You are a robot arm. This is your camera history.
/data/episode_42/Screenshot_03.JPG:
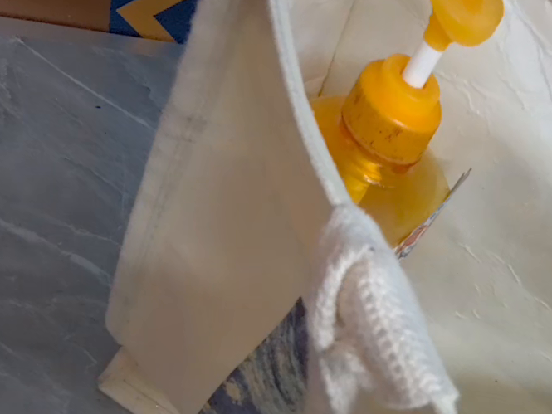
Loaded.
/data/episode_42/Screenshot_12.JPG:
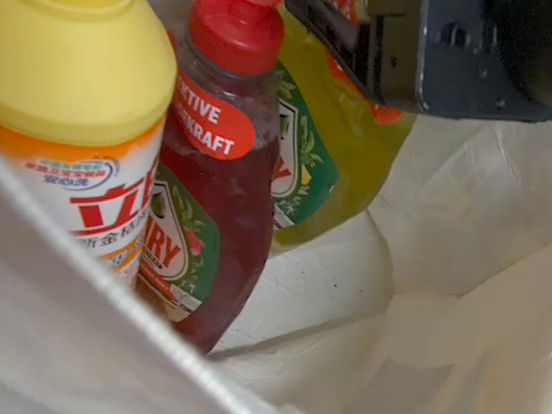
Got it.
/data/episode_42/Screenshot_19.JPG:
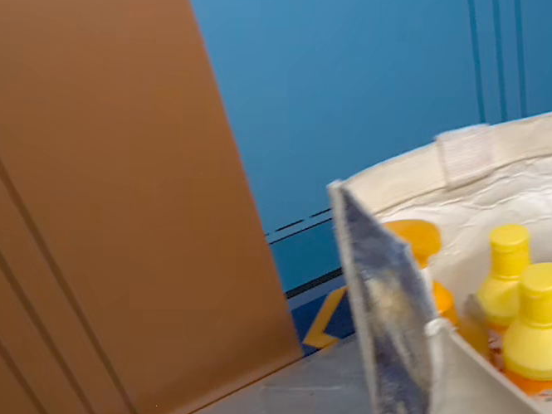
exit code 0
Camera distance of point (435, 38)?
68.4 cm
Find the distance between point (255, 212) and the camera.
66.8 cm
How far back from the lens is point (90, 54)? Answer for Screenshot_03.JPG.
49.6 cm
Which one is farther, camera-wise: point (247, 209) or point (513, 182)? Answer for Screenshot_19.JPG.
Point (247, 209)
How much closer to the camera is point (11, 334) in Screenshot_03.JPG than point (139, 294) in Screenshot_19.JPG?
30.2 cm
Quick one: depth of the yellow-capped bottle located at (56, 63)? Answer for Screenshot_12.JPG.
15.8 cm
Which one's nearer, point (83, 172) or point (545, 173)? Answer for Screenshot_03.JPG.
Point (545, 173)
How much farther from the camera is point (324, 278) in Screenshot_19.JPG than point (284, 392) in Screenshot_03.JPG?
51.3 cm
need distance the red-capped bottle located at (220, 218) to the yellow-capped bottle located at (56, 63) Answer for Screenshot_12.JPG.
10.4 cm
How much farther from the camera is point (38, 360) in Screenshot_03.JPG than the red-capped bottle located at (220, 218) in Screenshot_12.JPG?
9.6 cm
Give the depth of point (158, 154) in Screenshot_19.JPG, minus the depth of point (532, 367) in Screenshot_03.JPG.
29.4 cm
